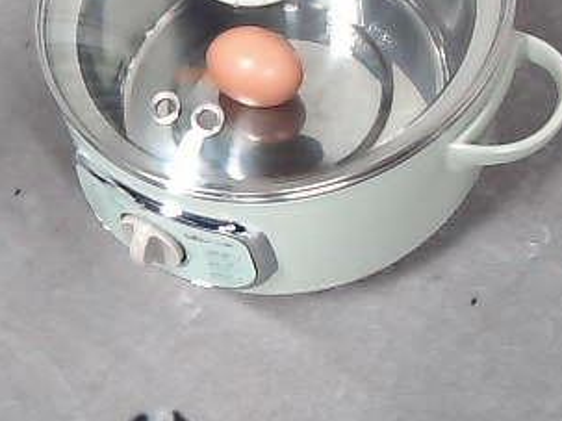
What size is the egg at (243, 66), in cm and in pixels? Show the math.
Real size ≈ 5.3 cm
Edge pixels: (208, 66), (301, 66)
Size in pixels = 301 - 208 = 93 px
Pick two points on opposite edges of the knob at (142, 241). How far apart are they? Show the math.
Real size ≈ 3.4 cm
Edge pixels: (122, 229), (178, 263)
Size in pixels = √((178 - 122)² + (263 - 229)²) = 66 px
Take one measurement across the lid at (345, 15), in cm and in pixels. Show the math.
Real size ≈ 23.8 cm
Edge pixels: (38, 15), (512, 15)
Size in pixels = 512 - 38 = 474 px
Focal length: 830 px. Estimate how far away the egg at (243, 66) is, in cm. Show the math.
Depth = focal length × real size / size in pixels = 830 × 5.3 / 93 = 47.3 cm
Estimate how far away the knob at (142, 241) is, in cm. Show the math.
Depth = focal length × real size / size in pixels = 830 × 3.4 / 66 = 42.8 cm
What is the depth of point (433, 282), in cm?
49.2
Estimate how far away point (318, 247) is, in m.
0.42
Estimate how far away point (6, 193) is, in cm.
57.6
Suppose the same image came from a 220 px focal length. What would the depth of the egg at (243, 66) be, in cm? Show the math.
Depth = focal length × real size / size in pixels = 220 × 5.3 / 93 = 12.5 cm
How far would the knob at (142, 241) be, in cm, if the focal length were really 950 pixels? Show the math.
Depth = focal length × real size / size in pixels = 950 × 3.4 / 66 = 48.9 cm
